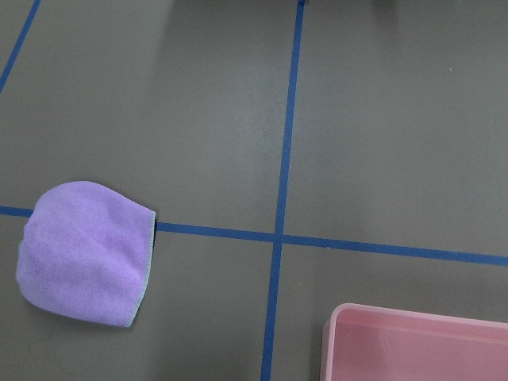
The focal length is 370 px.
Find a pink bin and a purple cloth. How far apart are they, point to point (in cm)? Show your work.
Pink bin: pixel (371, 343), depth ≈ 37.8 cm
Purple cloth: pixel (87, 244), depth ≈ 39.1 cm
Gap across the image ≈ 31.4 cm
Depth gap = 39.1 - 37.8 = 1.3 cm
Total distance = √(gap across the image² + depth gap²) = √(31.4² + 1.3²) = 31.4 cm
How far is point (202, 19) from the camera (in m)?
0.54
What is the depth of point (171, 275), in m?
0.41
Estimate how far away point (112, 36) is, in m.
0.53
